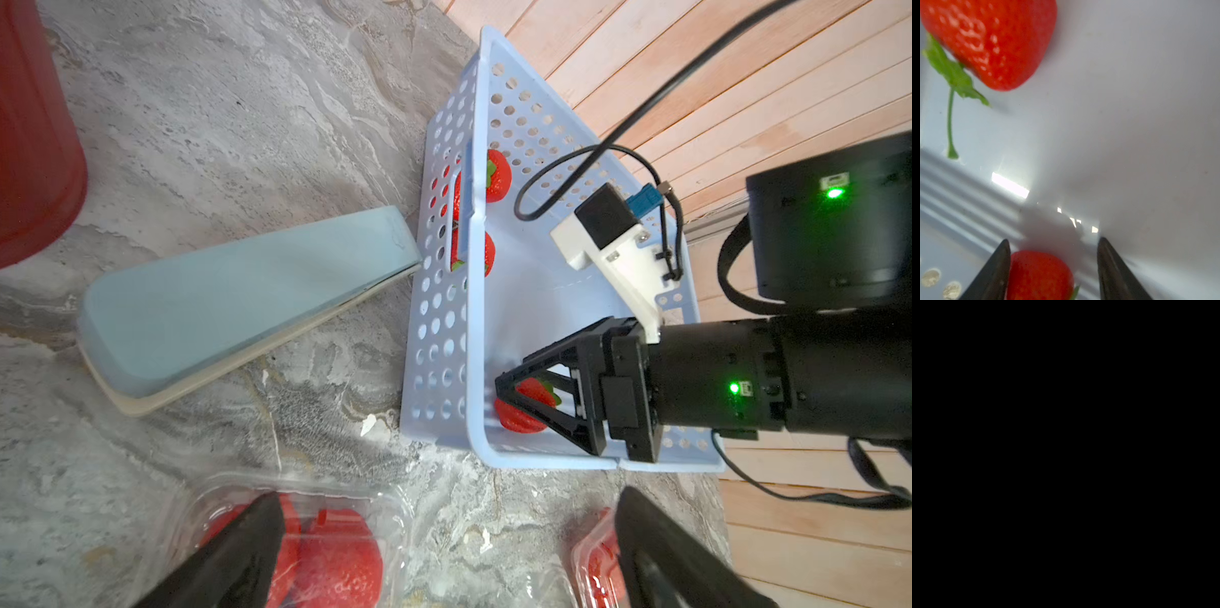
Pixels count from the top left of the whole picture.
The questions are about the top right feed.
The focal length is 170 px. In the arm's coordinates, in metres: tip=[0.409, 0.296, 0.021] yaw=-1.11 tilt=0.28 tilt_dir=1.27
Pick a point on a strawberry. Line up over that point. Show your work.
Strawberry: pixel (1039, 276)
Going straight down, the gripper lands at: (1058, 240)
Offset right in the picture ≈ -0.007 m
Offset up in the picture ≈ -0.008 m
Picture right, in the arm's axes = (cos(yaw), sin(yaw)) = (cos(-1.11), sin(-1.11)) = (0.445, -0.896)
Picture up, in the arm's axes = (-sin(yaw), cos(yaw)) = (0.896, 0.445)
Move = offset right * picture right + offset up * picture up = -0.007 * (0.445, -0.896) + (-0.008) * (0.896, 0.445) = (-0.010, 0.003) m
New position = tip + move = (0.409, 0.296) + (-0.010, 0.003) = (0.399, 0.299) m
Distance to move = sqrt((-0.010)^2 + 0.003^2) = 0.010 m
Already lined up (within 0.02 m)? 0.010 < 0.02, so yes
